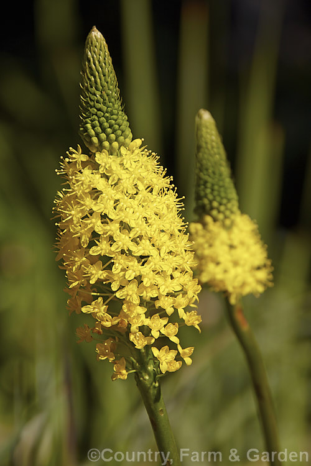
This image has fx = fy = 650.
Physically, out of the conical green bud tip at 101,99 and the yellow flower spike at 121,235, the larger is the yellow flower spike.
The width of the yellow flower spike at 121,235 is 0.046 m.
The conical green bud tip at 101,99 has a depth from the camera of 0.226 m.
